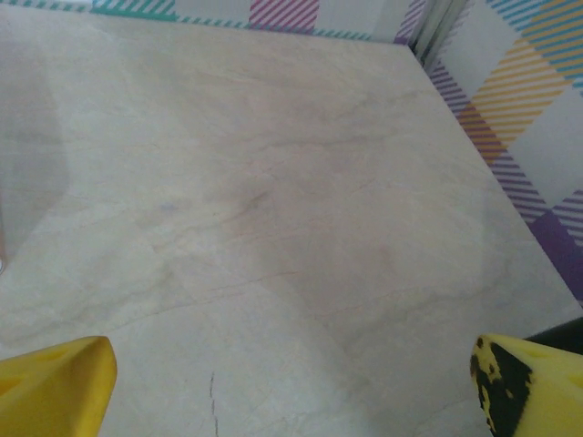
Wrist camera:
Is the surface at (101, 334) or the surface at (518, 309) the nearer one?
the surface at (101, 334)
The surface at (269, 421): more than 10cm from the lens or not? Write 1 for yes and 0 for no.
1
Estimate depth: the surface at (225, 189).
27.8cm
